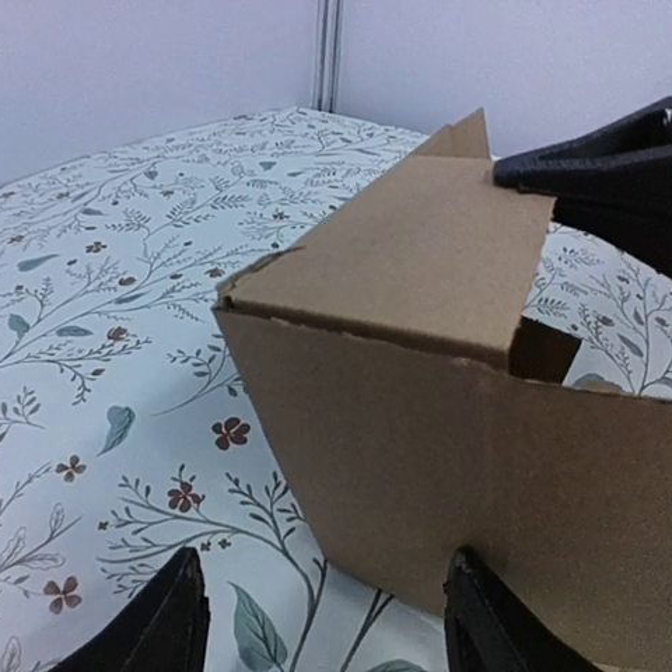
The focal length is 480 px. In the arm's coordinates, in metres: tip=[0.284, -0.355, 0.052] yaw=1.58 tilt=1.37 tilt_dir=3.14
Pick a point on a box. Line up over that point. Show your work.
Box: at (427, 433)
Where the gripper would land: (314, 642)
Offset right in the image ≈ 0.016 m
Offset up in the image ≈ 0.013 m
Image right, in the arm's axes = (cos(yaw), sin(yaw)) = (cos(1.58), sin(1.58)) = (-0.009, 1.000)
Image up, in the arm's axes = (-sin(yaw), cos(yaw)) = (-1.000, -0.009)
Move = offset right × image right + offset up × image up = 0.016 × (-0.009, 1.000) + 0.013 × (-1.000, -0.009) = (-0.013, 0.016) m
Target = tip + move = (0.284, -0.355) + (-0.013, 0.016) = (0.271, -0.339) m
Length of the move = √((-0.013)² + 0.016²) = 0.021 m
Lined up before moving (within 0.02 m)? 0.021 ≥ 0.02, so no
